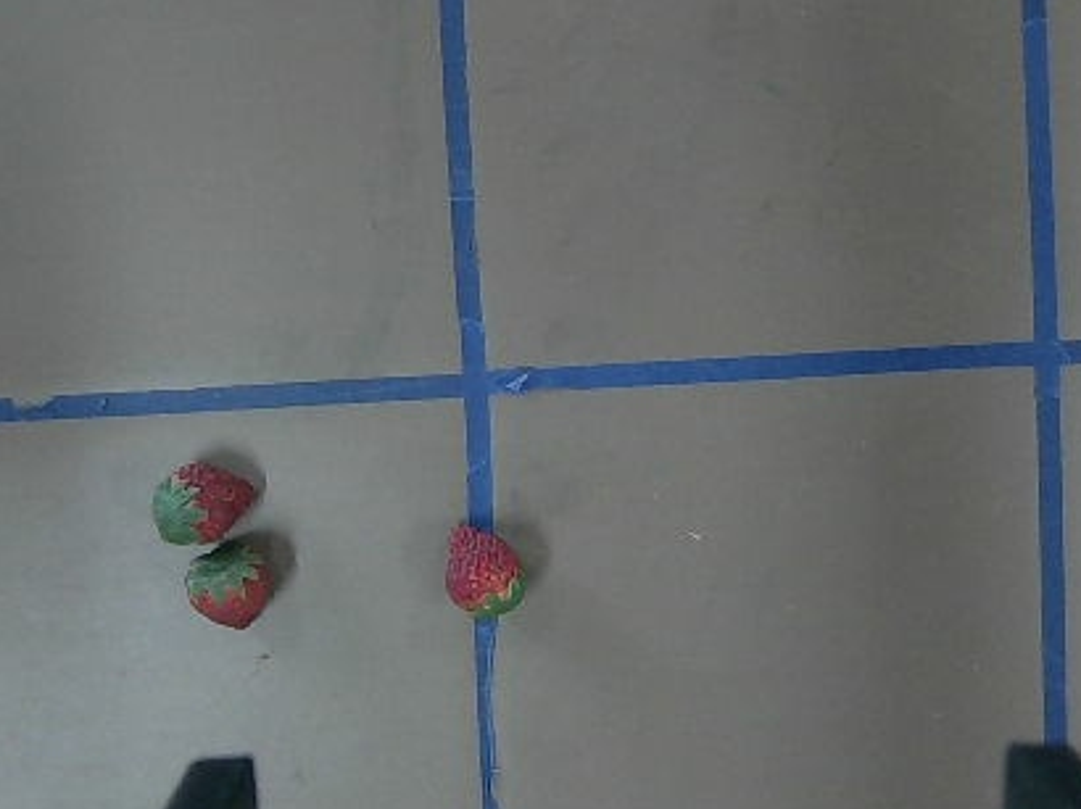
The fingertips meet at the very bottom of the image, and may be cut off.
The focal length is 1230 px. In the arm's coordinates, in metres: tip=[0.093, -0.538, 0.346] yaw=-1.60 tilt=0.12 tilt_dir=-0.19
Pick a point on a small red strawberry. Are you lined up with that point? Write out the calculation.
Small red strawberry: pixel (483, 573)
Going straight down, the gripper lands at: (555, 487)
Gap right in the image ≈ -0.029 m
Gap up in the image ≈ -0.030 m
Image right, in the arm's axes = (cos(yaw), sin(yaw)) = (cos(-1.60), sin(-1.60)) = (-0.029, -1.000)
Image up, in the arm's axes = (-sin(yaw), cos(yaw)) = (1.000, -0.029)
Move = gap right * image right + gap up * image up = -0.029 * (-0.029, -1.000) + (-0.030) * (1.000, -0.029) = (-0.029, 0.030) m
New position = tip + move = (0.093, -0.538) + (-0.029, 0.030) = (0.064, -0.508) m
Distance to move = sqrt((-0.029)^2 + 0.030^2) = 0.042 m
Lined up (within 0.02 m)? 0.042 >= 0.02, so no
